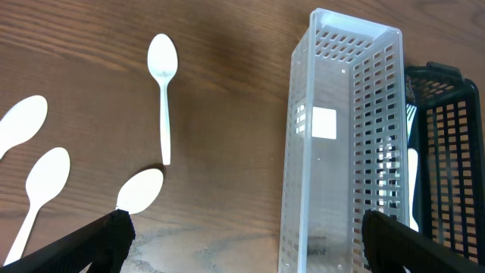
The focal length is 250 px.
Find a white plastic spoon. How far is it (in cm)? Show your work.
Location: (23, 120)
Endpoints: (9, 111), (29, 138)
Size in the image = sqrt((29 - 9)^2 + (138 - 111)^2) = 34 px
True size: about 3.9 cm
Distance = focal length * true size / size in the image = 250 * 3.9 / 34 = 28.7 cm
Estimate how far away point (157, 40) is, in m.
0.327
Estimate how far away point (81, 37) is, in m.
0.310
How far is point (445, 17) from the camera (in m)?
0.471
